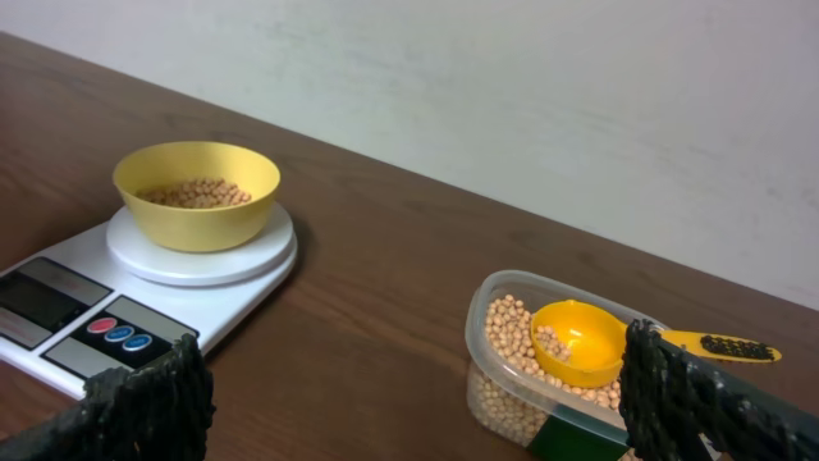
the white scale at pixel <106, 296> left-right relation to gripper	Left.
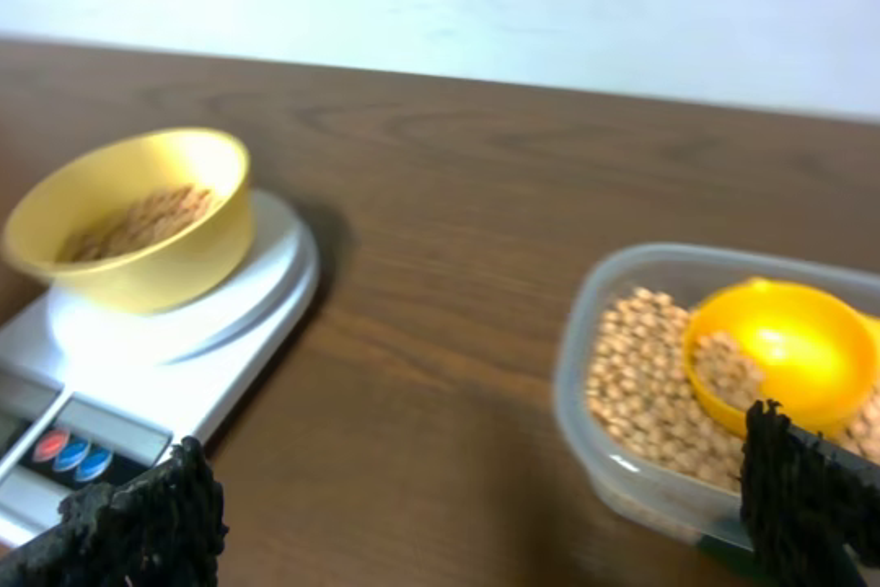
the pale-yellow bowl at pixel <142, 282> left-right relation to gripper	Left.
